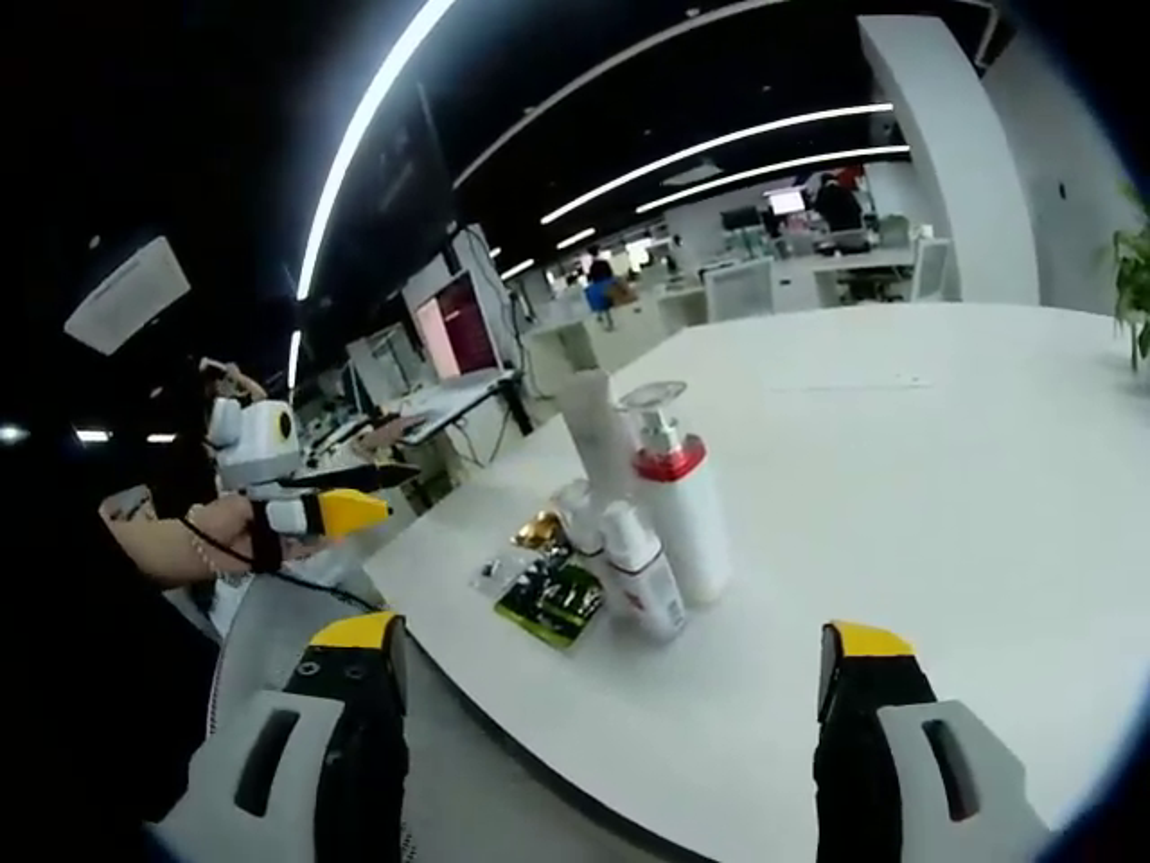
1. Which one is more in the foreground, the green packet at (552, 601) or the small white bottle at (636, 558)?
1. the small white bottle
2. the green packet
1.
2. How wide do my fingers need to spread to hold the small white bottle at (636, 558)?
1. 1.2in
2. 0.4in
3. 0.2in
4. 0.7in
1.
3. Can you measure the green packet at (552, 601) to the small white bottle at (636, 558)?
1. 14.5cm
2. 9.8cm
1.
